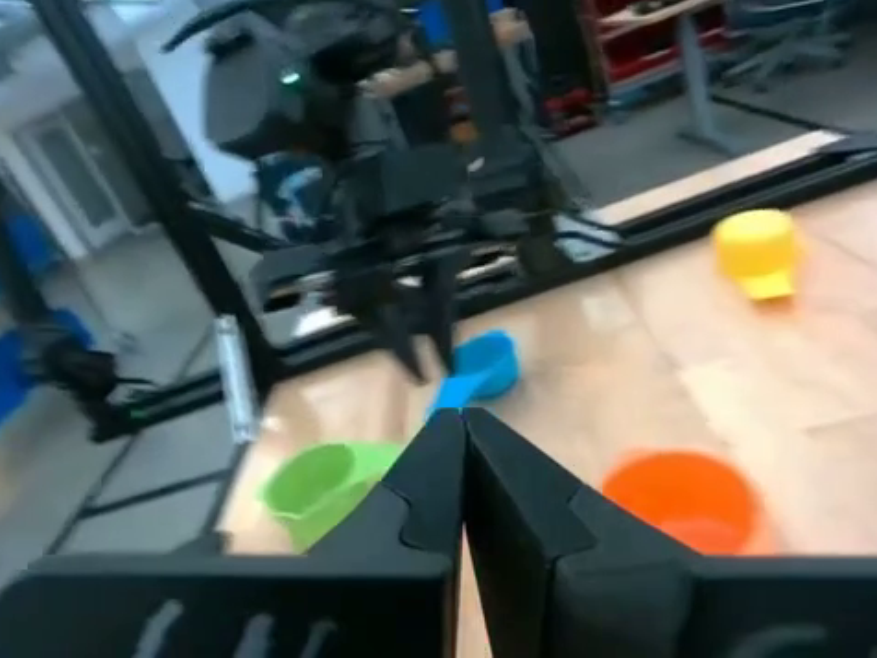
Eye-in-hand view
With scissors working up from the picture's bottom, which of the light blue cup seen at (x=483, y=378) or the green cup seen at (x=312, y=493) do they reach first?
=> the green cup
Sweeping your gaze up the frame from its lower edge, which would you notice first, the light blue cup seen at (x=483, y=378) or the green cup seen at (x=312, y=493)?
=> the green cup
Facing the camera, which way do I nudge the light blue cup seen at (x=483, y=378) so it gets nearer the green cup seen at (x=312, y=493), my left or right?
=> right
If we keep only the pixel columns to the left of the light blue cup seen at (x=483, y=378)'s center, is the green cup seen at (x=312, y=493)'s center kept?
=> yes
